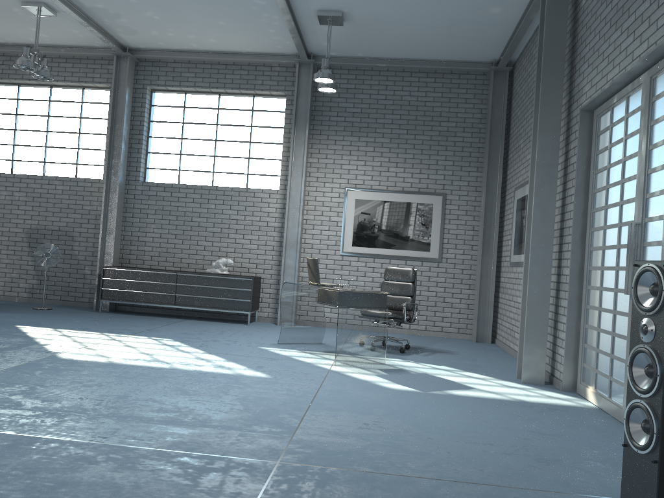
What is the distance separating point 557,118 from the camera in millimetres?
5296

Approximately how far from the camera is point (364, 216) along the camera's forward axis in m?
8.55

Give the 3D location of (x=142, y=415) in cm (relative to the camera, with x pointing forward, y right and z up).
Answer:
(338, -111, -98)

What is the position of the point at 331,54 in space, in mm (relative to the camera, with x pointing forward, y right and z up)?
(8376, -14, 2838)

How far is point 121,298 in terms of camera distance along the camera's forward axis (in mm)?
8344

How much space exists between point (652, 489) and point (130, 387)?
3.39 m

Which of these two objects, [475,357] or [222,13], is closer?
[475,357]

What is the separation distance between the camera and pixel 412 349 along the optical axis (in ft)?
22.6

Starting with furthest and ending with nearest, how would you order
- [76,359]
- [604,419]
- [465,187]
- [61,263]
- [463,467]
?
[61,263], [465,187], [76,359], [604,419], [463,467]

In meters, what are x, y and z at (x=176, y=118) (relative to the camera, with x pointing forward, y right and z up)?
(9.09, -2.46, 2.07)

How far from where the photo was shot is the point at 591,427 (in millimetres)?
3841

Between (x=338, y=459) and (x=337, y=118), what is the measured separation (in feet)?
21.4

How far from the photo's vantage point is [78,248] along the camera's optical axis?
8.97 m

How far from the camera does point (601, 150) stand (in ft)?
15.8

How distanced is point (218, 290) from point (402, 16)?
438 cm

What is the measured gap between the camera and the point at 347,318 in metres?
5.52

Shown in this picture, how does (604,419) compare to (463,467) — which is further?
(604,419)

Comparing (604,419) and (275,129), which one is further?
(275,129)

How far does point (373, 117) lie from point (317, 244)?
6.84 feet

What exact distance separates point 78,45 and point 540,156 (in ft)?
23.3

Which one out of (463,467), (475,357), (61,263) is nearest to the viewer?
(463,467)

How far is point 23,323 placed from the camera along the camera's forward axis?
6.76 meters

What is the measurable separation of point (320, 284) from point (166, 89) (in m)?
4.85
